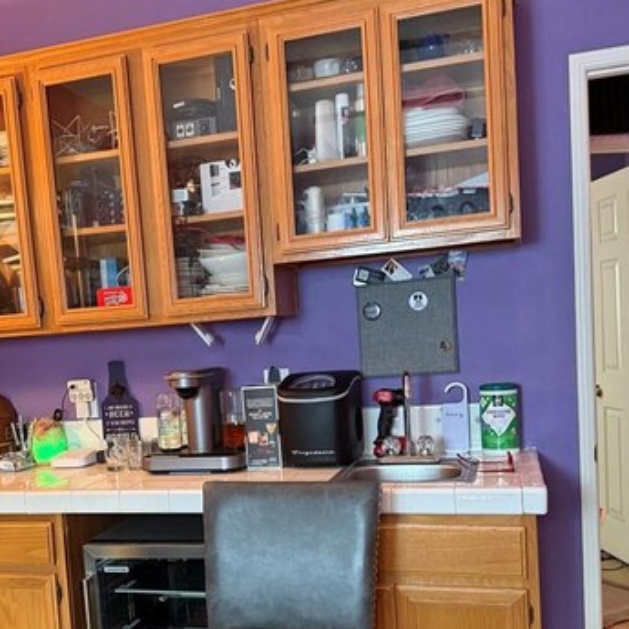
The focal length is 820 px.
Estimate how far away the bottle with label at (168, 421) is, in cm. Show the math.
Endpoints: (169, 392), (170, 451)
Physical span ≈ 20.2 cm
Span in pixels = sqrt((170 - 169)^2 + (451 - 392)^2) = 59 px
Distance from the camera = focal length * physical span / span in pixels = 820 * 20.2 / 59 = 280.7 cm
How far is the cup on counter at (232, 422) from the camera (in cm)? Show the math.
Endpoints: (232, 387), (235, 450)
Physical span ≈ 22.2 cm
Span in pixels = sqrt((235 - 232)^2 + (450 - 387)^2) = 63 px
Distance from the camera = focal length * physical span / span in pixels = 820 * 22.2 / 63 = 289.0 cm
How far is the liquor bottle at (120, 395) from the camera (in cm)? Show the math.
Endpoints: (119, 359), (119, 434)
Physical span ≈ 27.1 cm
Span in pixels = 434 - 359 = 75 px
Distance from the camera = focal length * physical span / span in pixels = 820 * 27.1 / 75 = 296.3 cm
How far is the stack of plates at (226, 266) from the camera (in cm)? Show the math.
Endpoints: (223, 244), (223, 294)
Physical span ≈ 16.0 cm
Span in pixels = 294 - 244 = 50 px
Distance from the camera = focal length * physical span / span in pixels = 820 * 16.0 / 50 = 262.4 cm
